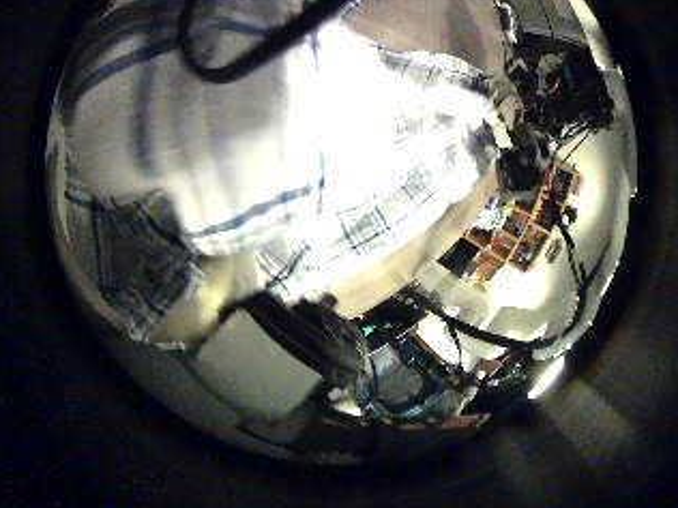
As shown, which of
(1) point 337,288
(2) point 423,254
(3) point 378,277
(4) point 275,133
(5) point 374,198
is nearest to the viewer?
(4) point 275,133

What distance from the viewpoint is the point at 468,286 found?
0.441m

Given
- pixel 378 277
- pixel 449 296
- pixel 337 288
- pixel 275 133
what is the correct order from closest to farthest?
pixel 275 133 < pixel 337 288 < pixel 378 277 < pixel 449 296

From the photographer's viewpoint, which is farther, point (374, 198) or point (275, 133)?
point (374, 198)

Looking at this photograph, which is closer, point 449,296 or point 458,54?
point 458,54

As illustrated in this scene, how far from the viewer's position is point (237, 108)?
1.72 inches

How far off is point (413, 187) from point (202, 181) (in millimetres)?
164

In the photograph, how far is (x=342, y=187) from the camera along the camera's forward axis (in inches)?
4.13

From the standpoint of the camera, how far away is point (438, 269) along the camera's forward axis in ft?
1.660

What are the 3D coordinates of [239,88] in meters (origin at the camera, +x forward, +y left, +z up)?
(0.037, 0.047, 0.064)

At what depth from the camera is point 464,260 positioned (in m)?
2.253

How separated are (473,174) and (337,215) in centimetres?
20.6

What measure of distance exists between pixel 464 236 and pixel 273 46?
2.914m

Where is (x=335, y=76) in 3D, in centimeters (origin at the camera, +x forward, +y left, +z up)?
(4.7, 0.2, 8.6)

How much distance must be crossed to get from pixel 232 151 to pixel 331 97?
60 mm

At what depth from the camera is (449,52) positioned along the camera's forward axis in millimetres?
59

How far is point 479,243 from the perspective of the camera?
2.000 m

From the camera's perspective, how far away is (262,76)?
3.6 cm

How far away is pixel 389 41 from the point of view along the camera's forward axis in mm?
46

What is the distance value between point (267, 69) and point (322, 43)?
0.033 m

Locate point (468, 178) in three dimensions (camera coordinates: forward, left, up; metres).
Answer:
(0.165, -0.176, 0.079)

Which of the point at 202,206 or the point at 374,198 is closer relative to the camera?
the point at 202,206

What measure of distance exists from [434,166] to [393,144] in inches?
2.85
